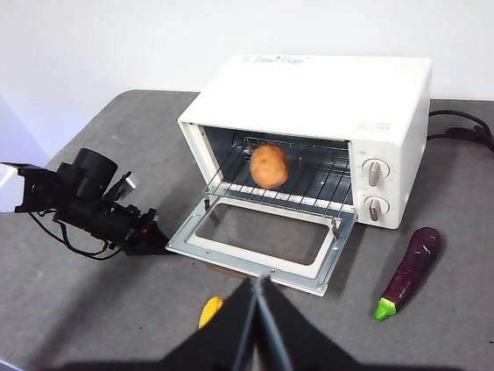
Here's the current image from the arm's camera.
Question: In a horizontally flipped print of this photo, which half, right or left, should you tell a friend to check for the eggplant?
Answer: left

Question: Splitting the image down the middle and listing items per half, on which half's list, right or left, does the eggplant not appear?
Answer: left

